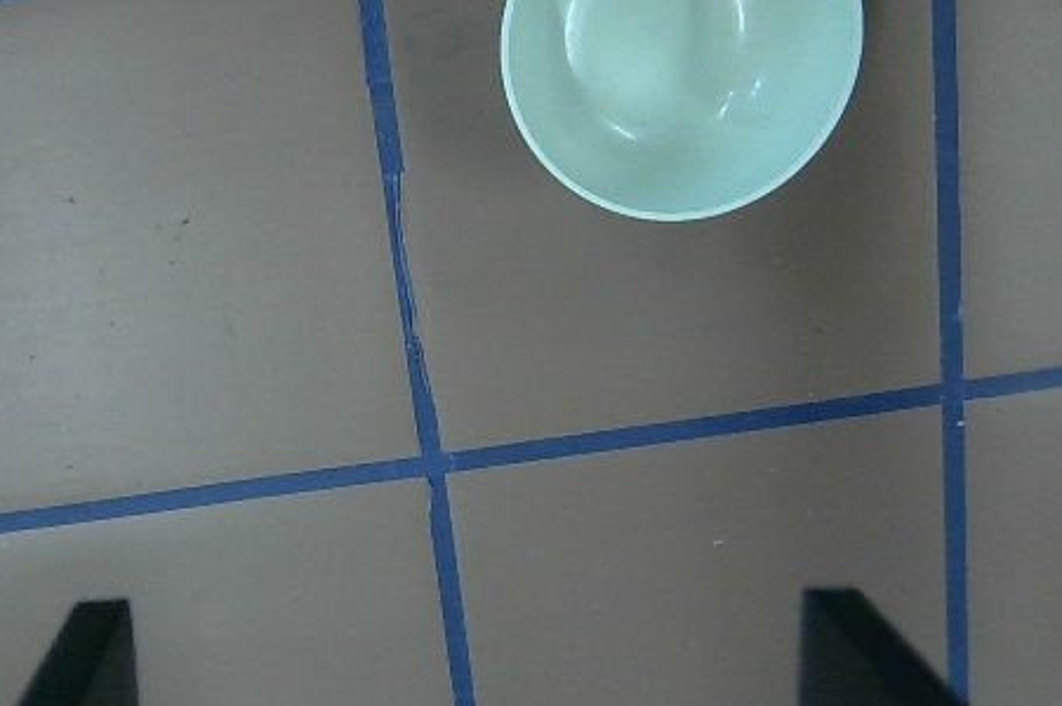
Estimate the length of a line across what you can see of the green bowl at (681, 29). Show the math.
True size ≈ 13.4 cm
Edges: (502, 37), (860, 37)
Apparent size = 860 − 502 = 358 px
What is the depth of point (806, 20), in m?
0.427
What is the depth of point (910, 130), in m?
0.473
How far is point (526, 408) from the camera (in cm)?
50.1
